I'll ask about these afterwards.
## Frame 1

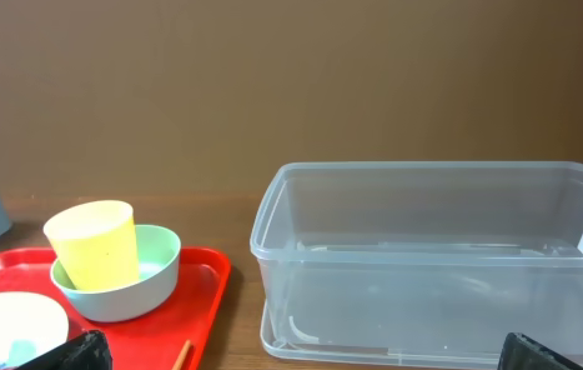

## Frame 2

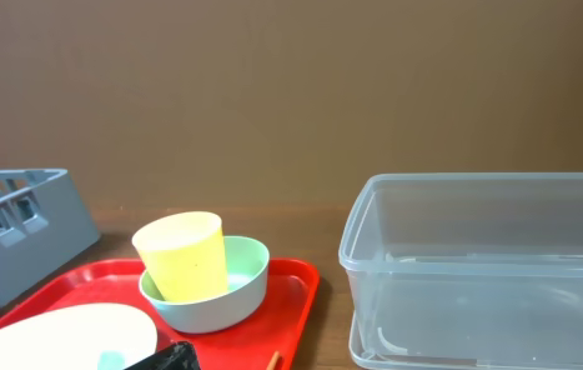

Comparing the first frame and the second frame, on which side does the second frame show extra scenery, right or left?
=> left
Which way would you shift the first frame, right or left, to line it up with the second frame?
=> right
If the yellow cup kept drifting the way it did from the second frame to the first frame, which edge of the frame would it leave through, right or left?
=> left
